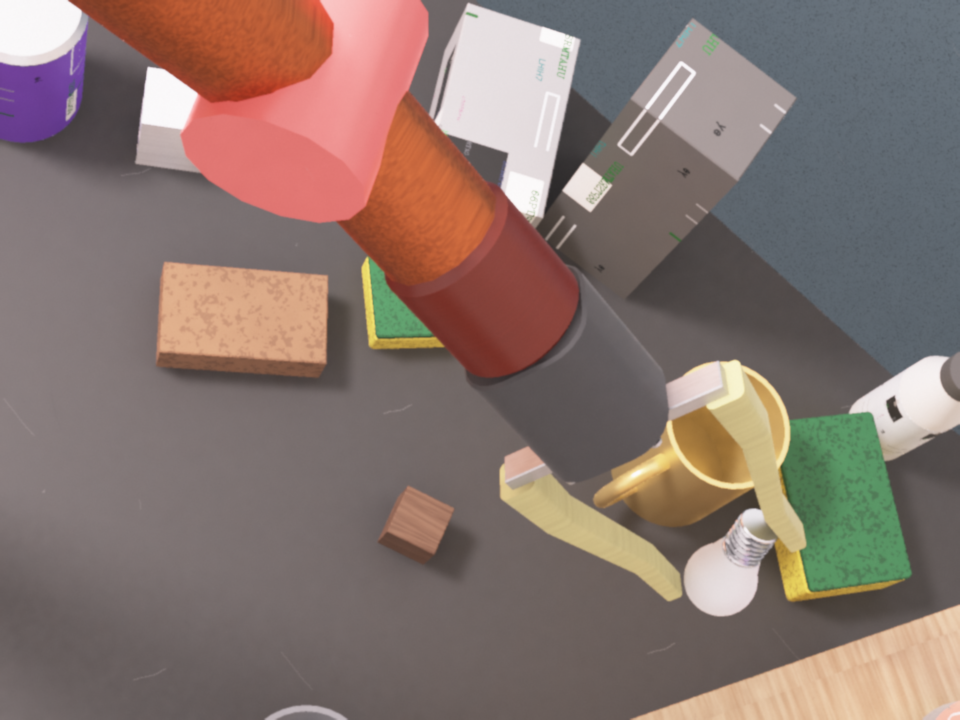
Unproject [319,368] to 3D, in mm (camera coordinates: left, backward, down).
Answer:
(97, -1036, 5)

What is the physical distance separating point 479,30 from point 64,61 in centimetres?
26.3

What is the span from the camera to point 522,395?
1.887ft

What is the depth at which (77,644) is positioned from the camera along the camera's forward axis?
3.181 ft

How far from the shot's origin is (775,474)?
0.630m

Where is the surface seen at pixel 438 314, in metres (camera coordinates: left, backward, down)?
(0.013, -0.550, -0.015)

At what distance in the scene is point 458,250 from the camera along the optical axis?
53.6 centimetres

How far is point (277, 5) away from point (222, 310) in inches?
22.31

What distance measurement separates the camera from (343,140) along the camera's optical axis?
485 millimetres

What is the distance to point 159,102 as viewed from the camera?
102.1 centimetres

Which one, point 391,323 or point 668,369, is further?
point 668,369

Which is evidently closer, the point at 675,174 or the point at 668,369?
the point at 675,174

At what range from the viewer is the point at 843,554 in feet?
3.492

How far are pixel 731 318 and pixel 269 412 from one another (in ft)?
1.038

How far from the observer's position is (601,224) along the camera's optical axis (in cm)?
106.6

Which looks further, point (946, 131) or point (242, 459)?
point (946, 131)

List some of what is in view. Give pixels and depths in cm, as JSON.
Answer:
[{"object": "sponge", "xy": [840, 509], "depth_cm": 107.3}, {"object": "cube", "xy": [416, 525], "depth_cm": 100.8}]

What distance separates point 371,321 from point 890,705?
452 mm
